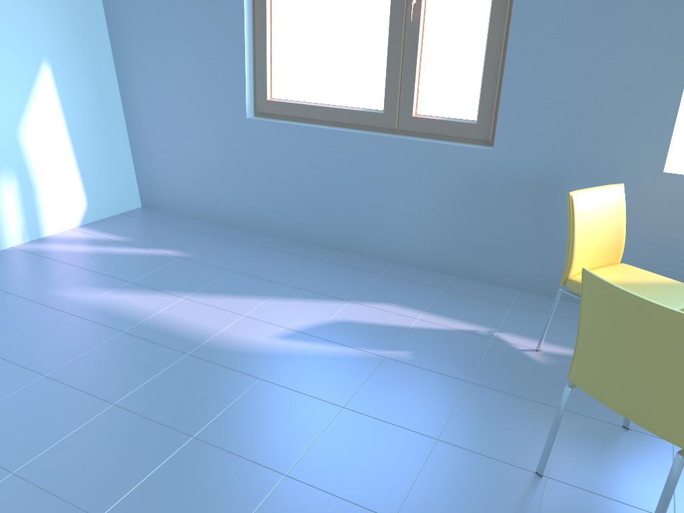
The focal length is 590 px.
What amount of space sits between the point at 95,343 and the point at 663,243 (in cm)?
254

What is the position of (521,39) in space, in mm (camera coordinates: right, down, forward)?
(821, -996, 2713)

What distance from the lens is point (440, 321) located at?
275 centimetres

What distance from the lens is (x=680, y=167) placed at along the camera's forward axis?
2713 millimetres

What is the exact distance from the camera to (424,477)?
1805 mm

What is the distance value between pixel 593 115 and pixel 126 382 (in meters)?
2.28

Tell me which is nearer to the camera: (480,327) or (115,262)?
(480,327)

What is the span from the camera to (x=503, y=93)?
9.26 feet

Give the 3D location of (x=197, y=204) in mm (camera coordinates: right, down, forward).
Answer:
(-957, -347, 3921)

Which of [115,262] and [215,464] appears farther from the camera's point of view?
[115,262]

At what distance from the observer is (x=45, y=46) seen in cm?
342

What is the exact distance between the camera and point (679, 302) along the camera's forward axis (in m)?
2.15

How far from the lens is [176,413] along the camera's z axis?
6.71 ft

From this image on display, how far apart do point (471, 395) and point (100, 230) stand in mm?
2576

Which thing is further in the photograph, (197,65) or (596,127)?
(197,65)

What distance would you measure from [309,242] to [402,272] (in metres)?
0.66

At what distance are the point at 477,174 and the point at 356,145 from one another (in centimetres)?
69

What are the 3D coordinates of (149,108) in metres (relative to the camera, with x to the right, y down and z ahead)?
(-1.25, -0.96, 3.84)

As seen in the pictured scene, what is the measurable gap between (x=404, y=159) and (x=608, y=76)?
1.04m

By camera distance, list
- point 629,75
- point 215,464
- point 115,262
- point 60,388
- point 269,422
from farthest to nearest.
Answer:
1. point 115,262
2. point 629,75
3. point 60,388
4. point 269,422
5. point 215,464

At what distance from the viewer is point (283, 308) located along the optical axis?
2.81 metres

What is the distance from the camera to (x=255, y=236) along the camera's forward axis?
3.71 metres

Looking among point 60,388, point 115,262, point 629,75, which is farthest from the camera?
point 115,262
